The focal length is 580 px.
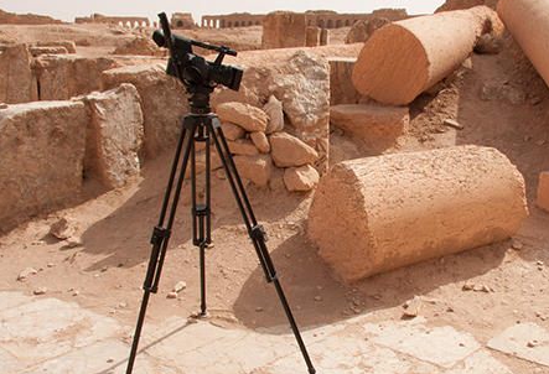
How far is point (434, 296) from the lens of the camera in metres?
3.87

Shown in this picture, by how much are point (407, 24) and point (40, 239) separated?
4352 mm

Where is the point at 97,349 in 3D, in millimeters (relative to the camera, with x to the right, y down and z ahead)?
(-992, 919, 3375)

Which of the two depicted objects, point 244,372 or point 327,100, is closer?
point 244,372

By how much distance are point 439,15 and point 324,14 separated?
2270 centimetres

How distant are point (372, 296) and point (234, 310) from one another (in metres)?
0.92

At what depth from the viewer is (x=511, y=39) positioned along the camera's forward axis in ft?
26.6

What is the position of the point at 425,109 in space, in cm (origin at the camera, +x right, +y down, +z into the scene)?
(180, -92, 681)

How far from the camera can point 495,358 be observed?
312 centimetres

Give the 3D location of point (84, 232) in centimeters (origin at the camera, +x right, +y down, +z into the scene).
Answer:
(-157, 38, 501)

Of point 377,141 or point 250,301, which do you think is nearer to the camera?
point 250,301

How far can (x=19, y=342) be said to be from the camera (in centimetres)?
349

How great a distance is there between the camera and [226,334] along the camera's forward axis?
349cm

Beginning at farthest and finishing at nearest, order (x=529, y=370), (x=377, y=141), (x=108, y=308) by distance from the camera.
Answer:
(x=377, y=141) > (x=108, y=308) > (x=529, y=370)

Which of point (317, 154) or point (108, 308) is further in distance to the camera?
point (317, 154)

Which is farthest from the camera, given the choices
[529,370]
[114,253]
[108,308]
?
[114,253]

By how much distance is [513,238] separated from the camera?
4.63 m

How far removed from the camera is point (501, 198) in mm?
4293

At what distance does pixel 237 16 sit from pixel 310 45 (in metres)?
19.7

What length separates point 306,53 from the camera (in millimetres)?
5325

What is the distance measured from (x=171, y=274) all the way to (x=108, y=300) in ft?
1.57

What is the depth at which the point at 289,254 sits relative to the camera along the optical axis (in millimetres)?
4389

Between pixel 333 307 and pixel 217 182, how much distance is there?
5.73 ft
